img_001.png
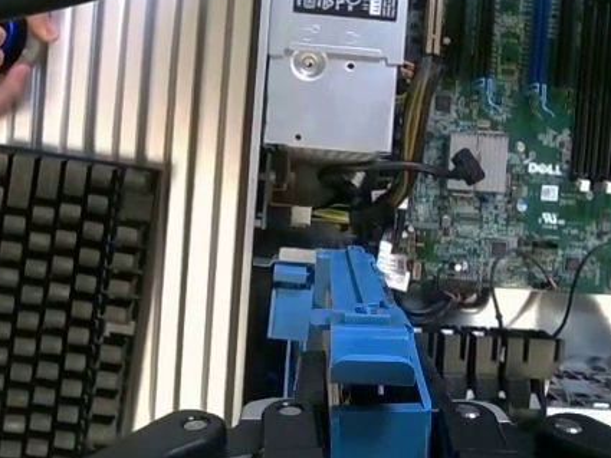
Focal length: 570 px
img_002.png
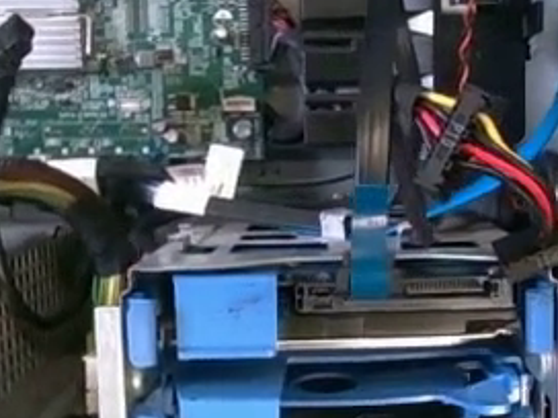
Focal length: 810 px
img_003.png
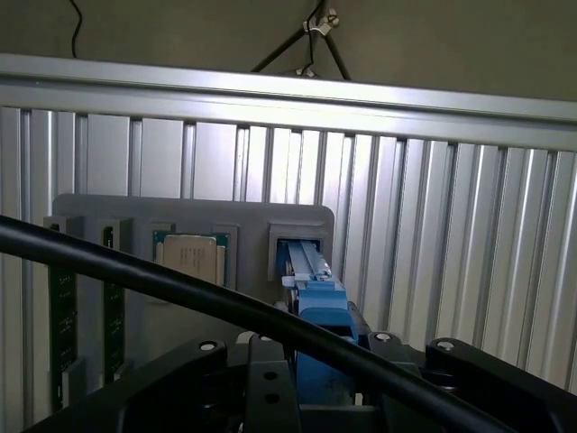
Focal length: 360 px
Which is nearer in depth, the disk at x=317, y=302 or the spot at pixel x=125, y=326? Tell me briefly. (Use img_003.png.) The disk at x=317, y=302.
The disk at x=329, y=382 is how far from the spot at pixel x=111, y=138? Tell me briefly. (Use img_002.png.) 15.6 centimeters or so.
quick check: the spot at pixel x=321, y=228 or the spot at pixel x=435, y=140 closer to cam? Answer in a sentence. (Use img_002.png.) That's the spot at pixel x=435, y=140.
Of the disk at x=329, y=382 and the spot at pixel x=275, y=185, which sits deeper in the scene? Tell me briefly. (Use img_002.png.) Farther: the spot at pixel x=275, y=185
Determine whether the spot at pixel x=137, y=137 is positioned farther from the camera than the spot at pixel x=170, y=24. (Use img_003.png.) no
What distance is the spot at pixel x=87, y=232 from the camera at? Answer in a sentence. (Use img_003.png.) The depth is 25.0 centimeters.
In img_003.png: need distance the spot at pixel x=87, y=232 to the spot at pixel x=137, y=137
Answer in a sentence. They're about 7.7 centimeters apart.
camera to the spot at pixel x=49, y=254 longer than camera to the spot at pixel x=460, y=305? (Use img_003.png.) no
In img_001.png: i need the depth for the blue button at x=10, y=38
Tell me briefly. Somewhere near 40.6 centimeters.
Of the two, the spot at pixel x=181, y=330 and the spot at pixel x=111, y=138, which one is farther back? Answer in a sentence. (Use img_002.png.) The spot at pixel x=111, y=138 lies farther out.
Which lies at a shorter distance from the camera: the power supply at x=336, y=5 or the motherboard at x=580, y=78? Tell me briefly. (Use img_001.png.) The power supply.
